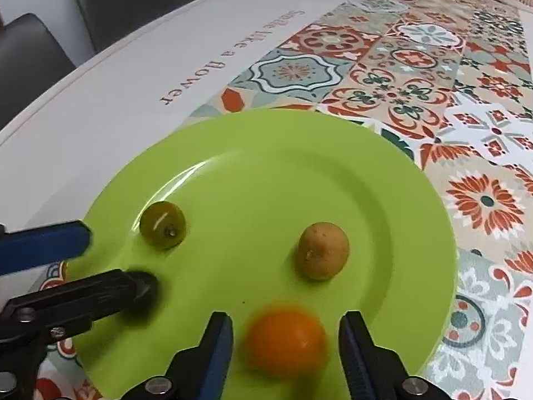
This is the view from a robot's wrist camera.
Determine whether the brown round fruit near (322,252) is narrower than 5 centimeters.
yes
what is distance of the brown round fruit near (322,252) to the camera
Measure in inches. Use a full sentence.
The brown round fruit near (322,252) appears at a camera distance of 6.3 inches.
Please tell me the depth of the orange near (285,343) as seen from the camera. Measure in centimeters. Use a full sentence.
In this image, the depth of the orange near (285,343) is roughly 12.9 centimeters.
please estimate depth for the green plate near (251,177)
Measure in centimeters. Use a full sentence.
In camera coordinates, the green plate near (251,177) has a depth of 22.3 centimeters.
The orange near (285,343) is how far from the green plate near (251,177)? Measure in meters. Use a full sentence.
The estimated distance from the orange near (285,343) to the green plate near (251,177) is 0.125 meters.
